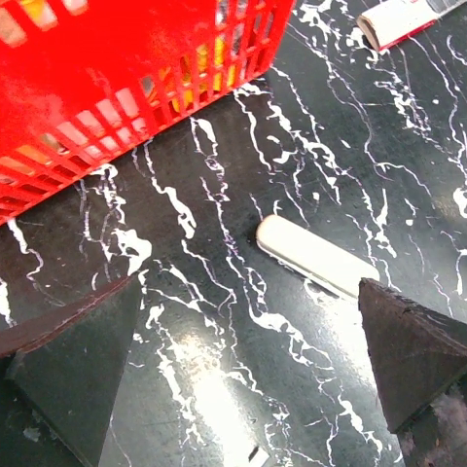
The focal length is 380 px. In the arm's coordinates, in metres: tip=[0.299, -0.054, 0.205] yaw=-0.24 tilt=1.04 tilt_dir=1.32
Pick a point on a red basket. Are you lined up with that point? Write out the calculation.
Red basket: at (53, 87)
Where the gripper would land if lowered straight down: (245, 297)
Gap right in the picture ~ -0.108 m
Gap up in the picture ~ 0.110 m
Picture right, in the arm's axes = (cos(yaw), sin(yaw)) = (cos(-0.24), sin(-0.24)) = (0.971, -0.238)
Picture up, in the arm's axes = (-sin(yaw), cos(yaw)) = (0.238, 0.971)
Move = gap right * picture right + gap up * picture up = -0.108 * (0.971, -0.238) + 0.110 * (0.238, 0.971) = (-0.079, 0.133) m
New position = tip + move = (0.299, -0.054) + (-0.079, 0.133) = (0.220, 0.079) m
Length of the move = sqrt((-0.079)**2 + 0.133**2) = 0.155 m
Lined up (within 0.02 m)? 0.155 >= 0.02, so no
